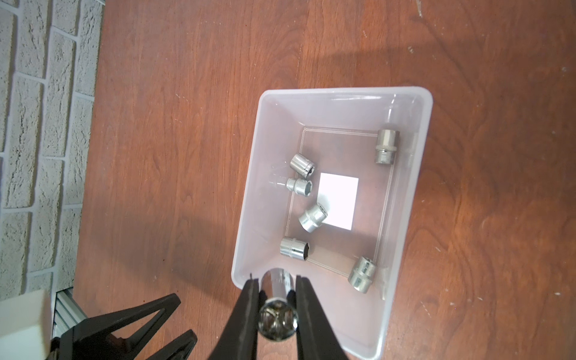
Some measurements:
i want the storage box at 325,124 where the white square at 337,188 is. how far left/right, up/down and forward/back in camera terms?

Right by 1.2 cm, down by 5.7 cm, forward by 0.3 cm.

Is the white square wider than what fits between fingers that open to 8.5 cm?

Nope.

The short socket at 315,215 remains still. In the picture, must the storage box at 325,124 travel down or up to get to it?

Down.

